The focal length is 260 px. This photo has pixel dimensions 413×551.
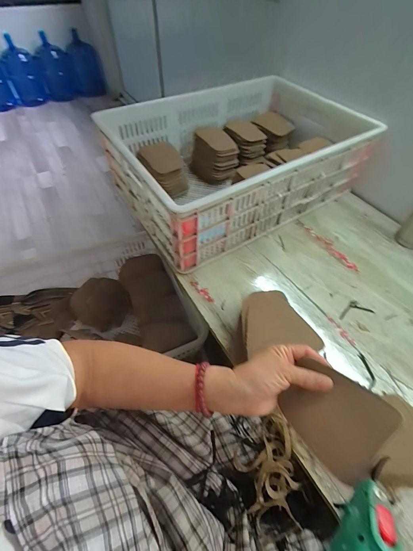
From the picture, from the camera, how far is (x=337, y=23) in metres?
1.20

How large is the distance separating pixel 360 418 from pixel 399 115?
1.88 meters

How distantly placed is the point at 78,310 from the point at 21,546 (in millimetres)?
821

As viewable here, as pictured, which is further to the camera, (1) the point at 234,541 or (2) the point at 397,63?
(2) the point at 397,63

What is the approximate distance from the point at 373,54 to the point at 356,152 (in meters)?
1.15

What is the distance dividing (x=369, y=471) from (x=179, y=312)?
66.9cm

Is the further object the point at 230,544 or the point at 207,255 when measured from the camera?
the point at 207,255

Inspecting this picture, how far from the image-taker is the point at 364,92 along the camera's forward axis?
1.47m

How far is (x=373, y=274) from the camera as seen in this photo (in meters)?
0.60

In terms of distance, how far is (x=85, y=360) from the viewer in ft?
1.02

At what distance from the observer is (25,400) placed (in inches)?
7.79

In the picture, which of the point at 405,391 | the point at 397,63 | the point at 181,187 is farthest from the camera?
the point at 397,63

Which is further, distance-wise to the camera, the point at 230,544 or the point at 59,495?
the point at 230,544

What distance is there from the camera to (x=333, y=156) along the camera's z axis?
603 millimetres

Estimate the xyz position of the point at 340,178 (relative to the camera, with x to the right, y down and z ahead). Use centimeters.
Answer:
(36.5, -26.2, 69.8)

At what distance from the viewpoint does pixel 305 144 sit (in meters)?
0.74

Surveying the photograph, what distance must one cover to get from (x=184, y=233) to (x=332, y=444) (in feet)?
1.23

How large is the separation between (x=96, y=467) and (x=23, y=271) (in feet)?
2.48

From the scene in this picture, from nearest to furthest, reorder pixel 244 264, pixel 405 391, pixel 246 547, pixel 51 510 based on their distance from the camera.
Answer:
1. pixel 51 510
2. pixel 246 547
3. pixel 405 391
4. pixel 244 264

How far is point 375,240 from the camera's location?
2.186 ft

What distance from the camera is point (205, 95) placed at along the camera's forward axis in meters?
0.75

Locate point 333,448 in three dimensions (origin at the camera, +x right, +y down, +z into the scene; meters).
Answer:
(0.129, 0.175, 0.261)

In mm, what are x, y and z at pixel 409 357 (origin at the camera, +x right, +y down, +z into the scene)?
(381, 154, 481)
